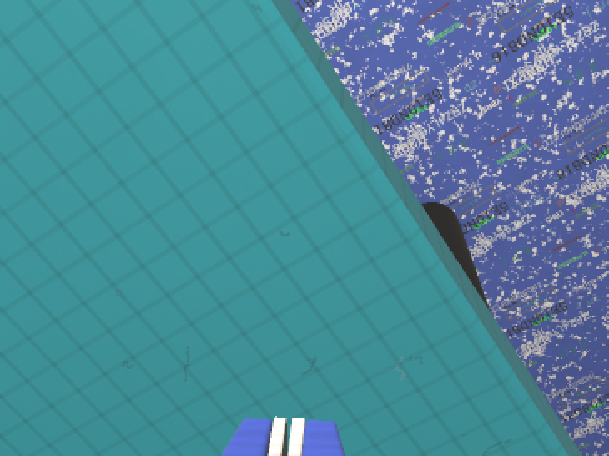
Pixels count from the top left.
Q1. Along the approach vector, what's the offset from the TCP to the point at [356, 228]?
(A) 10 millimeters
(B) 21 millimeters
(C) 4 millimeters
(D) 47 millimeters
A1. D

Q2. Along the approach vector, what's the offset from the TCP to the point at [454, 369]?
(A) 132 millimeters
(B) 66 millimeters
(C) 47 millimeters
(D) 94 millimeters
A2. C

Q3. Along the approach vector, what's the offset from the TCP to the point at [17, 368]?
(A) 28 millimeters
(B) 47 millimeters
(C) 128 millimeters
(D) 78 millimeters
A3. B

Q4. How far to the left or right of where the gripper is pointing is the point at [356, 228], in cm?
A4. 1.2 centimeters to the right

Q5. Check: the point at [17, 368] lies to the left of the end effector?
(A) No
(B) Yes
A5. B

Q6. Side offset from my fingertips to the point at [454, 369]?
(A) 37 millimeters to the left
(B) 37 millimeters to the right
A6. B

